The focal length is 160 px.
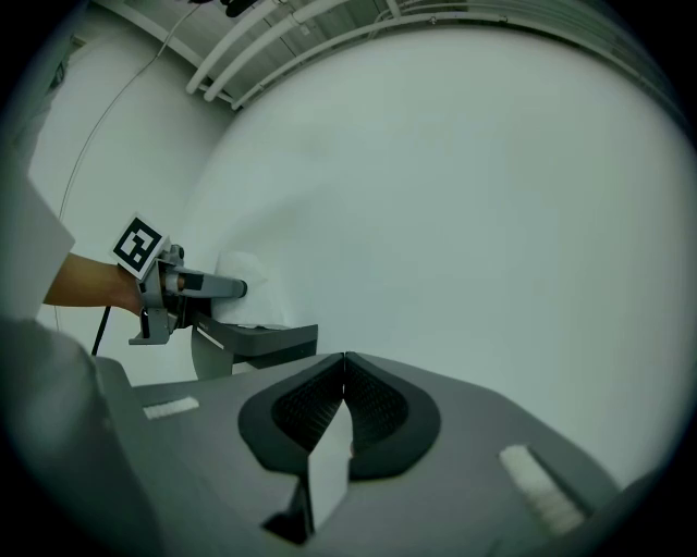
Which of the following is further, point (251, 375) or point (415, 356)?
point (415, 356)

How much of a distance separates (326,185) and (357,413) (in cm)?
29.8

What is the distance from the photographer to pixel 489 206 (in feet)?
0.49

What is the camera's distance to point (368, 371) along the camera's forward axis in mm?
78

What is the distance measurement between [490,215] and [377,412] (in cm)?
22.0

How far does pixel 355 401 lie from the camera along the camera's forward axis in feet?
0.29

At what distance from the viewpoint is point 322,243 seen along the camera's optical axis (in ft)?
0.79

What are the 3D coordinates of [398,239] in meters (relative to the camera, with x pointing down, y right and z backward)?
(-0.043, 0.061, -0.194)

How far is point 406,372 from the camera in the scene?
75 millimetres

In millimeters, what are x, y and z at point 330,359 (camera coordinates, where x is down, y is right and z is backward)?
(53, -11, -95)

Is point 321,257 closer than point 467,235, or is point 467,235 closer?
point 467,235

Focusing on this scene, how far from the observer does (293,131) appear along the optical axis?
1.159 ft

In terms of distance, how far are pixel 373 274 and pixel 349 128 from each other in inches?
11.72

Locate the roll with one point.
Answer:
[256,291]

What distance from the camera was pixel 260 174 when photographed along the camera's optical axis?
36.9 centimetres

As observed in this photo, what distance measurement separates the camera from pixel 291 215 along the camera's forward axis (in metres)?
0.28

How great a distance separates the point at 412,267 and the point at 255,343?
19.1 centimetres

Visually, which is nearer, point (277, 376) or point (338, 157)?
point (277, 376)
